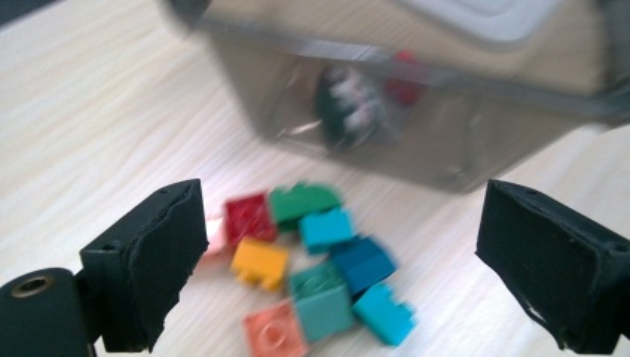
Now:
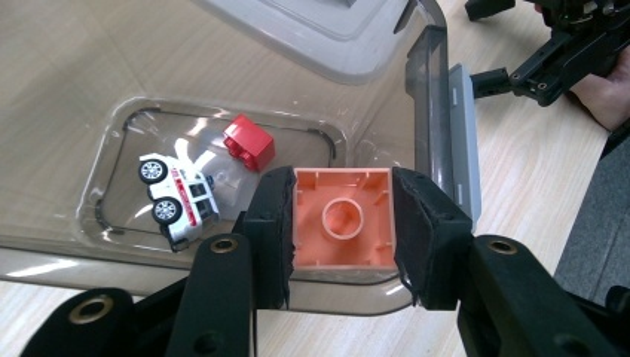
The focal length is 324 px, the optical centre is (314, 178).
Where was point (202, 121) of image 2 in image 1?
hidden
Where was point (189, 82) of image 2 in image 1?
[347, 36]
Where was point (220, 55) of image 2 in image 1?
[374, 19]
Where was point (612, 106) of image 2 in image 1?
out of view
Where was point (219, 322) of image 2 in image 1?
on the gripper
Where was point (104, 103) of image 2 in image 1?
hidden
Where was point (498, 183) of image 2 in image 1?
out of view
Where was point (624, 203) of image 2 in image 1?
out of view
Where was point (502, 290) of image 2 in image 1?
on the gripper
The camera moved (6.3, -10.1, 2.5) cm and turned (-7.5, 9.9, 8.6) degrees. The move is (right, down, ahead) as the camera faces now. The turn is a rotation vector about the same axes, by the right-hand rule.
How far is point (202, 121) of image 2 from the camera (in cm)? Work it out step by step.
In image 1: hidden, so can't triangulate
Estimated depth ~ 26.7 cm
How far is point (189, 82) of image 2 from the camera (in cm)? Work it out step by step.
In image 1: (347, 36)
Lens distortion: small
Without the rotation = (347, 36) rotated by (7.5, -9.9, -8.6) degrees = (265, -18)
Disparity in y = -18 - 82 = -100 px
Pixels from centre = -18 - 178 = -196 px
Depth = (focal length * move down - pixels from centre * move ahead) / disparity = (324 * (-10.1) - (-196) * 2.5) / (-100) = (-3272.4 - (-490)) / (-100) = -2782.4 / (-100) = 27.8 cm
